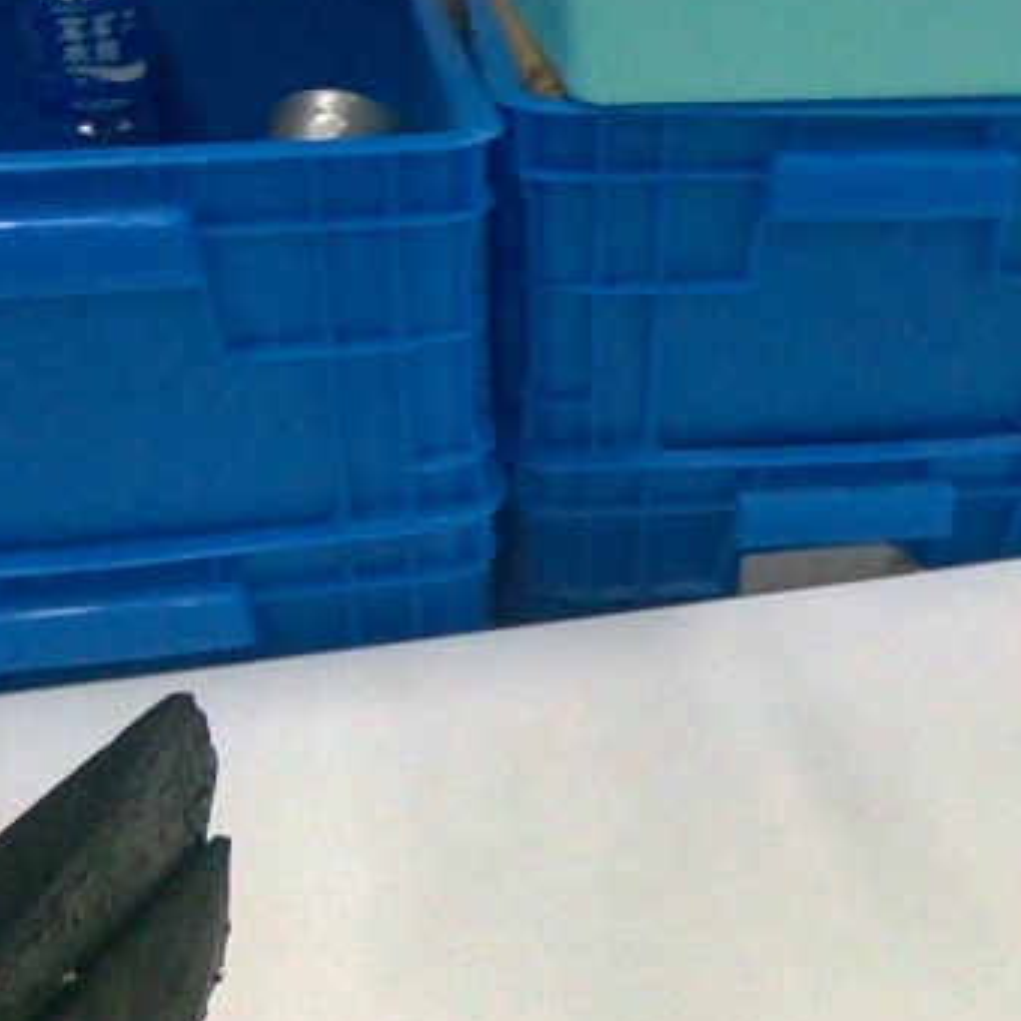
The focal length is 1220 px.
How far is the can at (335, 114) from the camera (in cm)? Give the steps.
Physical size ~ 6.3 cm
Opposite edges: (274, 114), (394, 114)
Size in the image = 394 - 274 = 120 px
Depth = focal length * physical size / size in the image = 1220 * 6.3 / 120 = 64.0 cm
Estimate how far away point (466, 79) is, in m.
0.500
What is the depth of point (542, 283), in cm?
50.3
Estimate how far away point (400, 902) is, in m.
0.394
